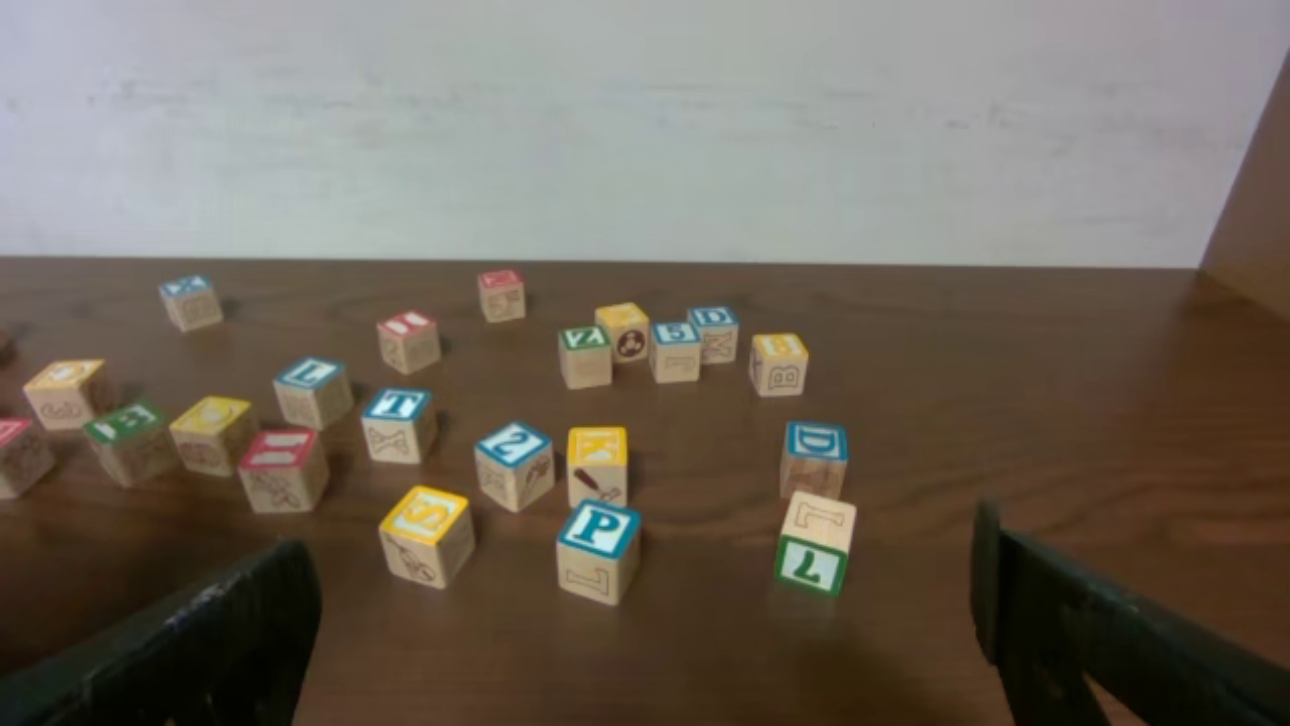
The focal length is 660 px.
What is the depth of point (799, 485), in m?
0.348
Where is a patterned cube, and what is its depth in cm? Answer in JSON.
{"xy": [512, 452], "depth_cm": 33.4}
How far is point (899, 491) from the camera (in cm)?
36.4
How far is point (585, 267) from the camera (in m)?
0.617
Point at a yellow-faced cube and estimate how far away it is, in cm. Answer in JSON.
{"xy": [777, 361], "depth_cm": 42.7}
